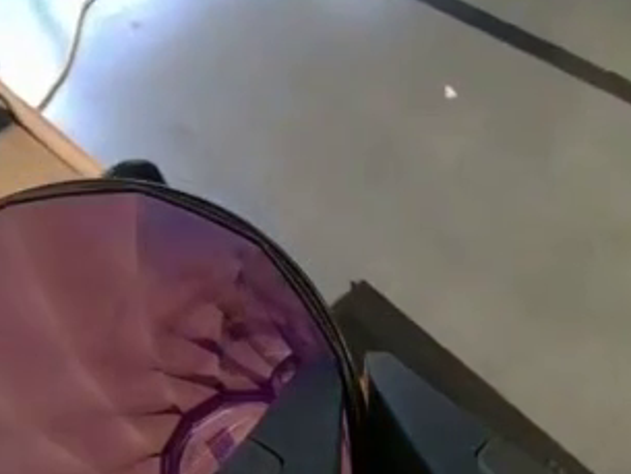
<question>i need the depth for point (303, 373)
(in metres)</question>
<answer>0.096</answer>
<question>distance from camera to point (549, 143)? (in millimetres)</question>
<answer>1733</answer>
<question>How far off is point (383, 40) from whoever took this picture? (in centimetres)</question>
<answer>202.3</answer>
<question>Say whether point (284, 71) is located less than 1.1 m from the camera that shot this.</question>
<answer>no</answer>
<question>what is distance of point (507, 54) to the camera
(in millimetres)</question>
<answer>1937</answer>
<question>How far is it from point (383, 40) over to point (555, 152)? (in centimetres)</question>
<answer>62.4</answer>
